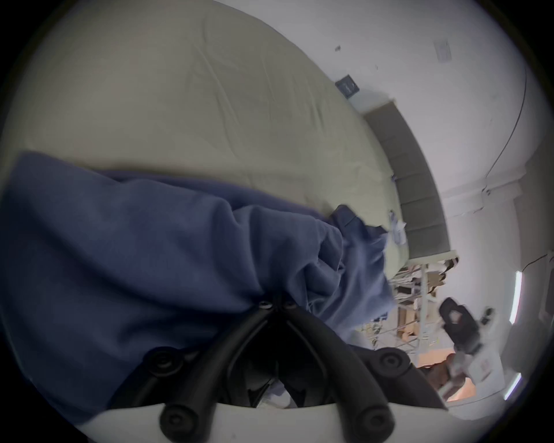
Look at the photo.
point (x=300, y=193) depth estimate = 18.3 cm
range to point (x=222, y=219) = 9.7 cm
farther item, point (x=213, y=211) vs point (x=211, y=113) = point (x=211, y=113)
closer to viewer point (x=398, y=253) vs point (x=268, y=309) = point (x=268, y=309)
